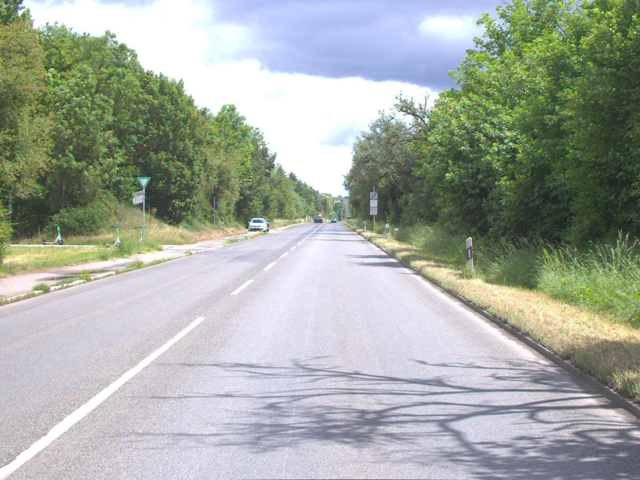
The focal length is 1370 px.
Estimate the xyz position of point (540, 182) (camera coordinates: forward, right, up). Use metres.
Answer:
(38.30, 6.18, 1.60)

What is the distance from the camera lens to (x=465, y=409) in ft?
36.2

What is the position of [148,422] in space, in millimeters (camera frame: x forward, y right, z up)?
(10075, -1256, -1327)

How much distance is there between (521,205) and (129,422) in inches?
1196

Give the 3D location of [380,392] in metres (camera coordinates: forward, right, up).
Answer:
(12.03, 0.53, -1.33)

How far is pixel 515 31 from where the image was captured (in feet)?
176

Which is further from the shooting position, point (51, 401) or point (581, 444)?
point (51, 401)

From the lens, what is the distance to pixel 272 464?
859cm

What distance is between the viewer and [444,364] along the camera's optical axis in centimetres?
1446

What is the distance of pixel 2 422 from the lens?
34.4 ft

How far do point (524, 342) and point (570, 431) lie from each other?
7.13 m

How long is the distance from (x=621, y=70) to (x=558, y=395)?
18.4 meters

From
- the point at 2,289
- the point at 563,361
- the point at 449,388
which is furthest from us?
the point at 2,289

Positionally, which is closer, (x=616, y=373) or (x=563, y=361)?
(x=616, y=373)

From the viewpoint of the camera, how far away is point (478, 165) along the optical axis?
42.3 metres

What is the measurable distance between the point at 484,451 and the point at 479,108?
36480 mm

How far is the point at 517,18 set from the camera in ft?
177

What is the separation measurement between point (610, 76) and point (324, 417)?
73.2 feet

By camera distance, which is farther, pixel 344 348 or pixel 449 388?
pixel 344 348

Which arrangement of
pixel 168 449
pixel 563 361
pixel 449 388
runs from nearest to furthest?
1. pixel 168 449
2. pixel 449 388
3. pixel 563 361

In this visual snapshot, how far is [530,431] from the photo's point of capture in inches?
392

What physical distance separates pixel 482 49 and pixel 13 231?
23417mm

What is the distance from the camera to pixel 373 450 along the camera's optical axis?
355 inches
